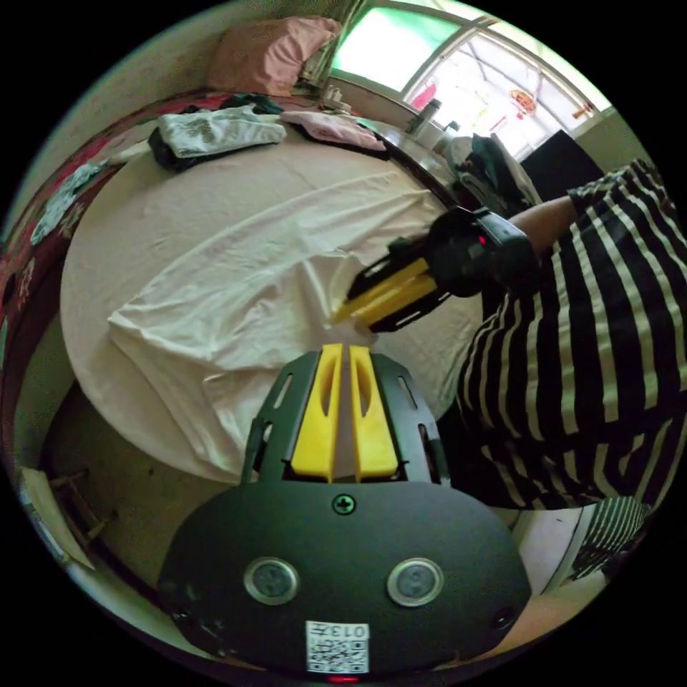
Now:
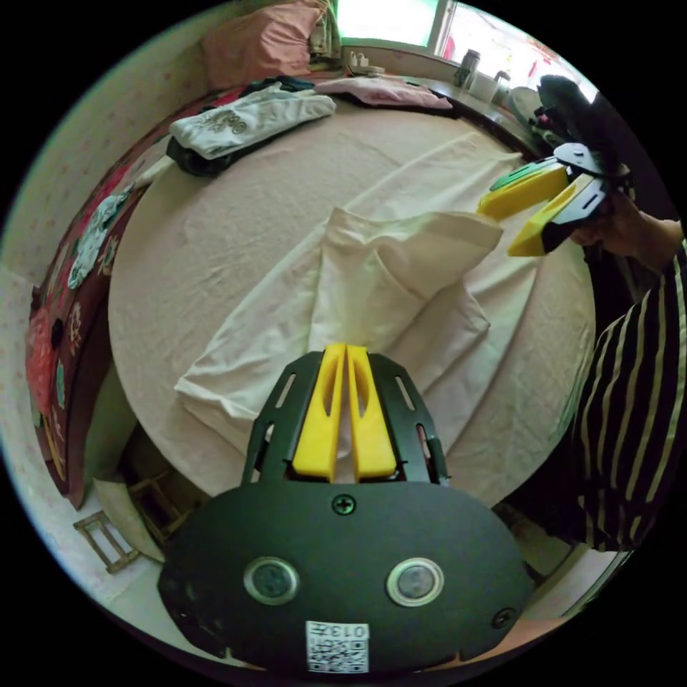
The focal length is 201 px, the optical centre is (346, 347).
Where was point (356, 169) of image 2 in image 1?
[279, 187]
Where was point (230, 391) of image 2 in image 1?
[149, 326]
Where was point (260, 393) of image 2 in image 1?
[172, 332]
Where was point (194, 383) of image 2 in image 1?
[124, 317]
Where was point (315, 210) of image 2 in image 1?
[240, 211]
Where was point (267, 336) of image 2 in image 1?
[185, 289]
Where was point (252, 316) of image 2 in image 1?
[178, 274]
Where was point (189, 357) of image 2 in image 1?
[123, 299]
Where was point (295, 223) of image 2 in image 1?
[224, 218]
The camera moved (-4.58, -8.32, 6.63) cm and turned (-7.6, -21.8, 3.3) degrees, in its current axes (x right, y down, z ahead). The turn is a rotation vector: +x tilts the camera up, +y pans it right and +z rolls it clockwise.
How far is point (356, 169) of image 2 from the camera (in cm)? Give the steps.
Same point in image 1: (279, 187)
Lens distortion: too large to triangulate
Estimated depth ≈ 21.4 cm
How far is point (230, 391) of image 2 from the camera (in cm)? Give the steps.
Same point in image 1: (149, 326)
Lens distortion: too large to triangulate
Estimated depth ≈ 16.9 cm
